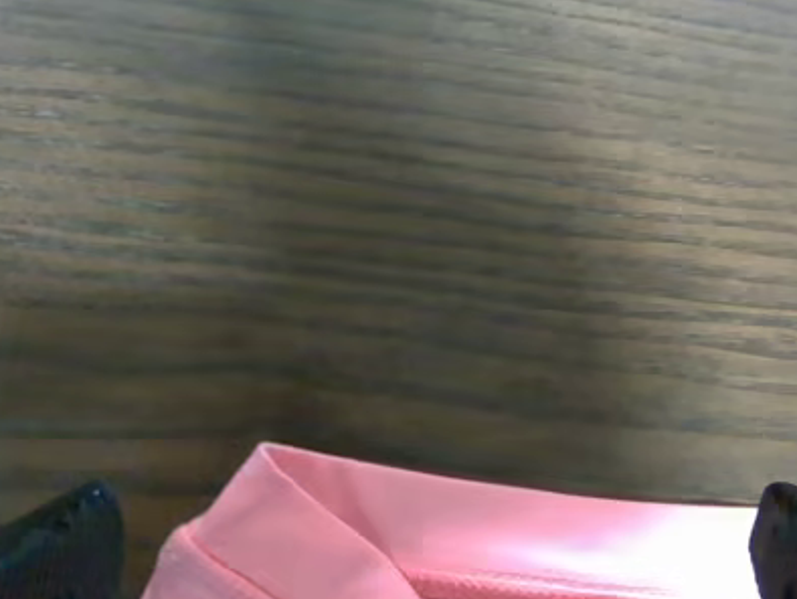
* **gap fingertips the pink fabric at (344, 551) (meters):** 0.03
